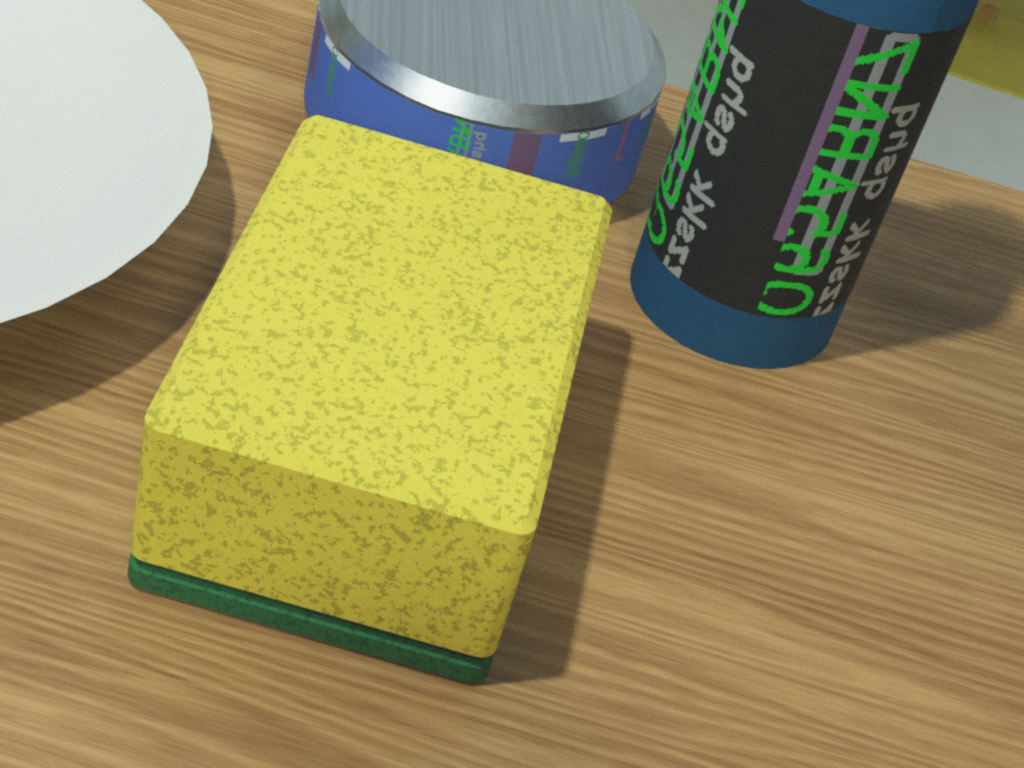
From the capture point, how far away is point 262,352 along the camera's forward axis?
0.294m

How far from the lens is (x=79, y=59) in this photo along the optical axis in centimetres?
39.7

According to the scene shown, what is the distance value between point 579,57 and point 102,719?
0.199 metres

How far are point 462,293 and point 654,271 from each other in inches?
3.24

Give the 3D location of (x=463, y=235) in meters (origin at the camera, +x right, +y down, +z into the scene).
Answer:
(-0.009, -0.029, 0.332)

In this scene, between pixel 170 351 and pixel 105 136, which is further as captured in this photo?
pixel 105 136

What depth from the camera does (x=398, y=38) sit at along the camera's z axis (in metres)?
0.394

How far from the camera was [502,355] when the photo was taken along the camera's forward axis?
308 millimetres

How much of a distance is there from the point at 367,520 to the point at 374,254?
6.1 centimetres

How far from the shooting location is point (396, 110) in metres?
0.388

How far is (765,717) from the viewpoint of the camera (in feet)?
1.024

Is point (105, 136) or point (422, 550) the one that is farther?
point (105, 136)

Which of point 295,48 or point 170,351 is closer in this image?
point 170,351

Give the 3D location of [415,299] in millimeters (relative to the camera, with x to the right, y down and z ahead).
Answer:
(-18, -15, 314)

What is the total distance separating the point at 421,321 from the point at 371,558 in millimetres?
47

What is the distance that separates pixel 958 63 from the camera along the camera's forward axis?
2049mm

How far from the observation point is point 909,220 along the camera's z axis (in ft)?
1.481
